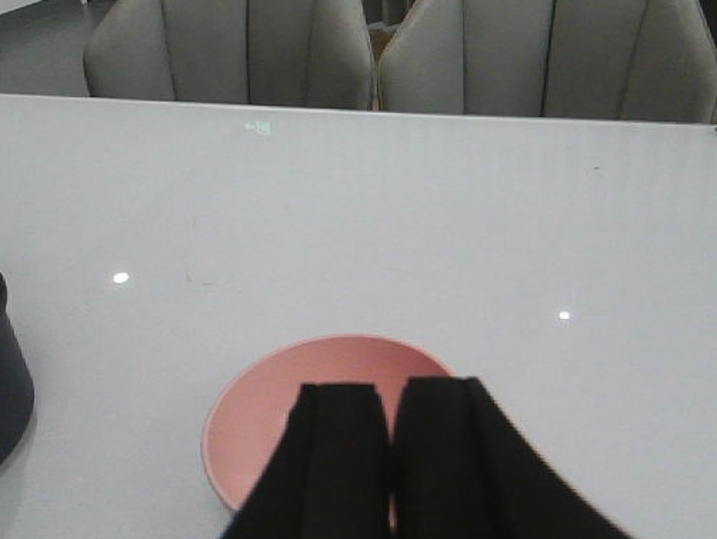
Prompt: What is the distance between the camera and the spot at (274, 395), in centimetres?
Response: 39 cm, roughly.

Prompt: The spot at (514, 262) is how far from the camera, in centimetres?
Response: Around 58 cm.

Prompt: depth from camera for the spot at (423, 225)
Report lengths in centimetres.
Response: I'd estimate 64 cm.

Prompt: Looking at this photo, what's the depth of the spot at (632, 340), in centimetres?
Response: The camera is 49 cm from the spot at (632, 340).

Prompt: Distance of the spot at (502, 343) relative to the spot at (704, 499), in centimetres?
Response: 16 cm

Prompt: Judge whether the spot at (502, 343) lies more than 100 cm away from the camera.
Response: No.

